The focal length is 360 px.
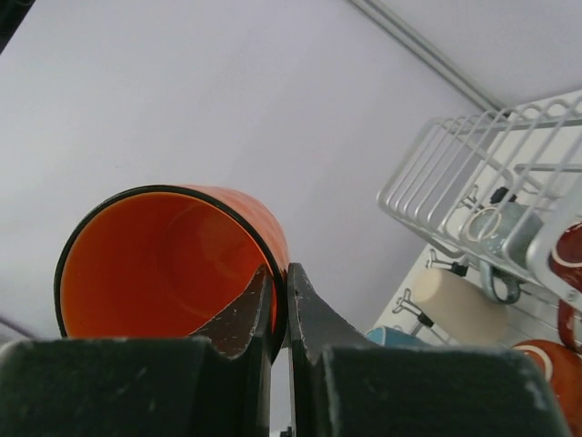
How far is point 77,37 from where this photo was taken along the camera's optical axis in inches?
27.00

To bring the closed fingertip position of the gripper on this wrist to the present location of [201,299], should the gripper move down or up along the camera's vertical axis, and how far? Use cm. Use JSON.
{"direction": "down", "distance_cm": 2.0}

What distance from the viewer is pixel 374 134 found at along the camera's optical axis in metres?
0.79

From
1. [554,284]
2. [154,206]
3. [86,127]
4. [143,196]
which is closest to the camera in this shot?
[143,196]

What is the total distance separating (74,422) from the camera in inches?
1.17

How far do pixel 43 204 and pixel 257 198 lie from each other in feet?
1.43

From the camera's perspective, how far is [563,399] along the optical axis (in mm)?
300

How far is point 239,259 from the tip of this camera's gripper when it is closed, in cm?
4.2

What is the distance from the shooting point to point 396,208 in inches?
18.58

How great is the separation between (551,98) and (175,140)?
0.75m

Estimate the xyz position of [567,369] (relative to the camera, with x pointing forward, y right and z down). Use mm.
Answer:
(310, 244, 130)

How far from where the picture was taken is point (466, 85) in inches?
31.10

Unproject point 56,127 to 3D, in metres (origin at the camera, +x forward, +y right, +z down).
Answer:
(0.702, -0.466, -0.188)

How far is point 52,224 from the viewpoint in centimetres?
72.3

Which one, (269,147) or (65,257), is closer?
(65,257)

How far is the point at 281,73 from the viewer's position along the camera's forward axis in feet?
2.46

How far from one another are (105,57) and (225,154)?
0.981 ft

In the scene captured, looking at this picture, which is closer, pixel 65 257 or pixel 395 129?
pixel 65 257

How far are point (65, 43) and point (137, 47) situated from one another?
0.13m

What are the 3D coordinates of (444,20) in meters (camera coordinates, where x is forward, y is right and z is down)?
(0.678, 0.295, -0.387)

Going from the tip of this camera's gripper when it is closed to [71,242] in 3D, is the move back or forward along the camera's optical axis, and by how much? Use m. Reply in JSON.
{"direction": "back", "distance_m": 0.022}

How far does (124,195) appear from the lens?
0.408 feet

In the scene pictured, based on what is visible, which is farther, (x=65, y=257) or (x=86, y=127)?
(x=86, y=127)

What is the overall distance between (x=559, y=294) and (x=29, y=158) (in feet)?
2.82

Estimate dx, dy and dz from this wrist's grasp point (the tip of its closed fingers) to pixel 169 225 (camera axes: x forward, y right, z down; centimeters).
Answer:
(2.3, -5.5, -1.8)

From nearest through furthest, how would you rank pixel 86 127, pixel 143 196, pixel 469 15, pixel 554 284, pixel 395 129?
pixel 143 196 < pixel 554 284 < pixel 469 15 < pixel 86 127 < pixel 395 129

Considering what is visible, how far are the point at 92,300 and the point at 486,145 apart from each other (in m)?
0.86
